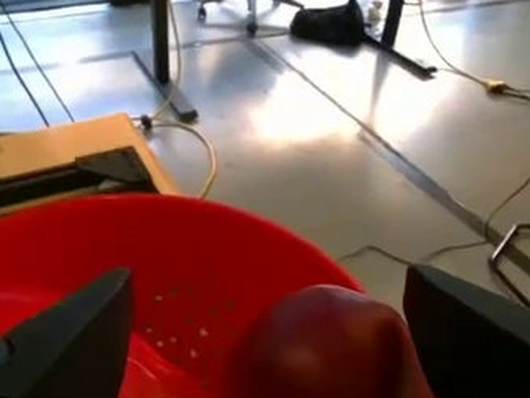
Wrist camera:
the dark-red round fruit at <325, 374> distance (gripper tips) = 0.02 metres
